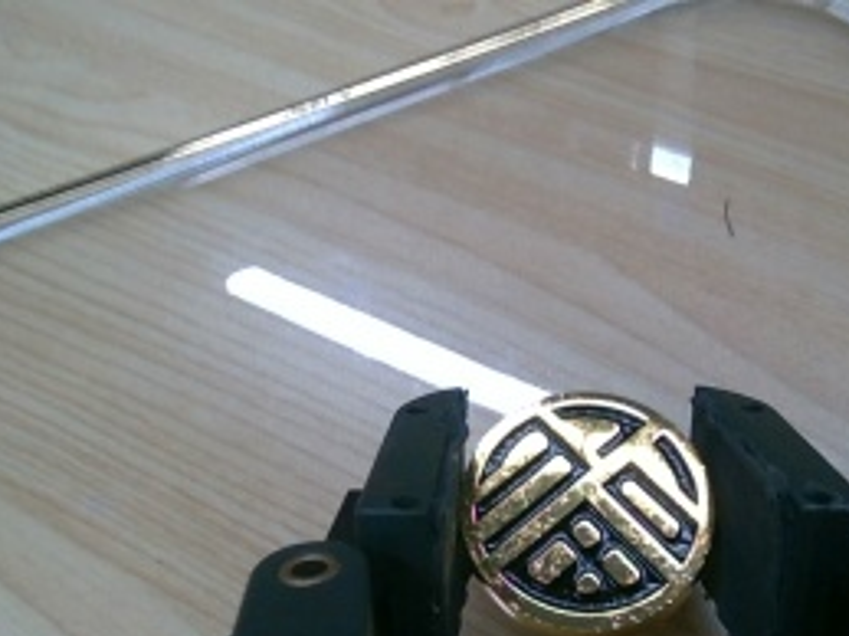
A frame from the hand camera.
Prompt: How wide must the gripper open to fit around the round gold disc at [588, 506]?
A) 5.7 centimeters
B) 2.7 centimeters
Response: B

